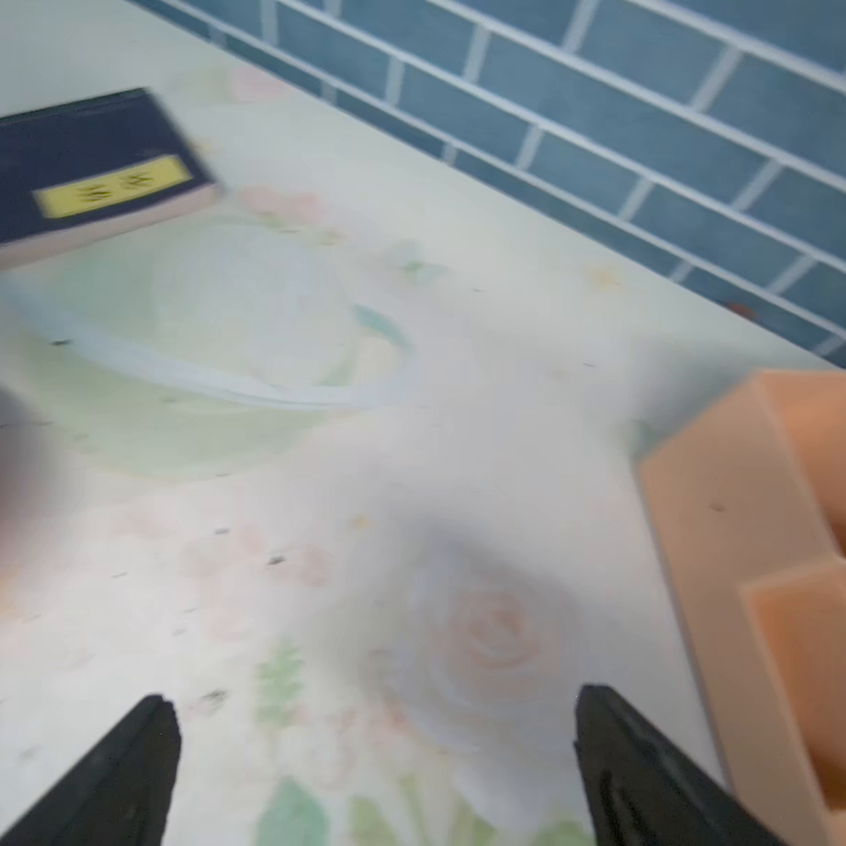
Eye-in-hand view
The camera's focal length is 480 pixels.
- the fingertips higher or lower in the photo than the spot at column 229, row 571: Lower
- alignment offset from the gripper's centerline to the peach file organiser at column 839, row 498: Right 23.2 cm and down 4.4 cm
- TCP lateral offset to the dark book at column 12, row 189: Left 24.1 cm
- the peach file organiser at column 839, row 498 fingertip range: 27.3 cm
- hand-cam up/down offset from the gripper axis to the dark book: Up 8.2 cm
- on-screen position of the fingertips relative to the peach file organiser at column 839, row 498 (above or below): Below
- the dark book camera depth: 32.0 cm
